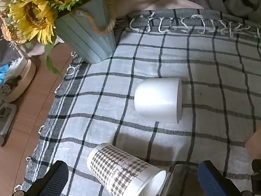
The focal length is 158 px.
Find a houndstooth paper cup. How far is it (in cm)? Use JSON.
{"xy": [127, 176], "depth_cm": 16.9}
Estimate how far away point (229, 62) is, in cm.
27.8
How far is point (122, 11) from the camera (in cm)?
36.1
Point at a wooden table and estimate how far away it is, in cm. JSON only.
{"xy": [14, 143], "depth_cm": 34.1}
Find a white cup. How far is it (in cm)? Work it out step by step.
Location: (159, 99)
Opposite edges: (157, 78), (157, 121)
Apparent size = 121 − 78 = 43 px
Real size ≈ 6.3 cm
Depth = focal length × real size ÷ apparent size = 158 × 6.3 ÷ 43 = 23.1 cm
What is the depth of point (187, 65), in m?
0.300
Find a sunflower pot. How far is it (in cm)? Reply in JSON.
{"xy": [86, 32], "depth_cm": 28.0}
